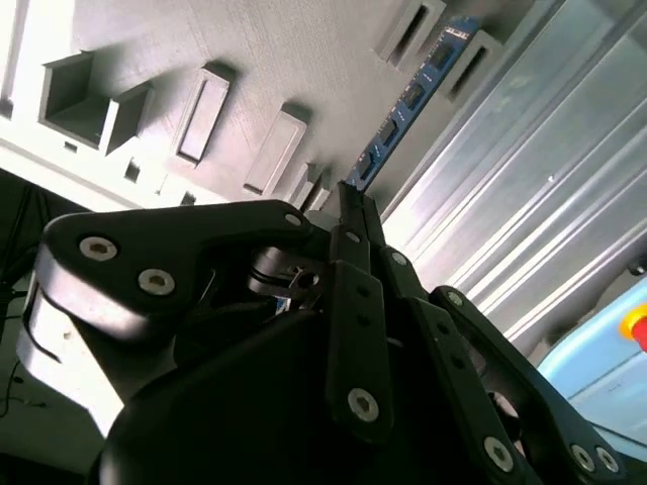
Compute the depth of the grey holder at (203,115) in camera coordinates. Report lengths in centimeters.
22.5 centimeters
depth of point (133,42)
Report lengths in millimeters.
214 millimeters
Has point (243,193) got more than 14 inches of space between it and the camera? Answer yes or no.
no
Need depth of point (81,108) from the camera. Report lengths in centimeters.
22.2 centimeters
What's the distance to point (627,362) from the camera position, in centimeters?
29.7 centimeters
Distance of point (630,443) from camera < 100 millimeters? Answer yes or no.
no
